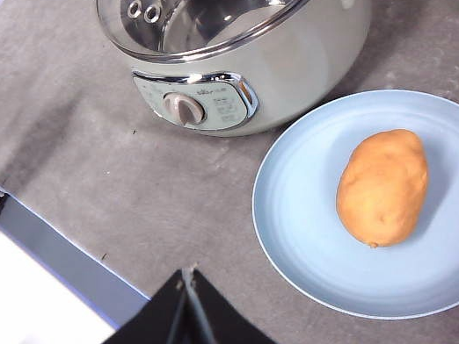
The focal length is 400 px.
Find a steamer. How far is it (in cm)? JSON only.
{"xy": [251, 73], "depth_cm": 32.2}
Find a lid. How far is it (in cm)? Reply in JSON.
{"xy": [189, 24], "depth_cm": 47.6}
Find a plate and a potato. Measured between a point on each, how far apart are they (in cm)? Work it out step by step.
Plate: at (295, 232), depth ≈ 35.9 cm
Potato: at (384, 188), depth ≈ 28.8 cm
Gap in the image plane ≈ 5.9 cm
Depth gap = 35.9 − 28.8 = 7.1 cm
Straight-line distance = √(gap in the image plane² + depth gap²) = √(5.9² + 7.1²) = 9.2 cm
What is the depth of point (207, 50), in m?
0.306
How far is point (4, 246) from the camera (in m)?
0.518
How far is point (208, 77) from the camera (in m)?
0.324
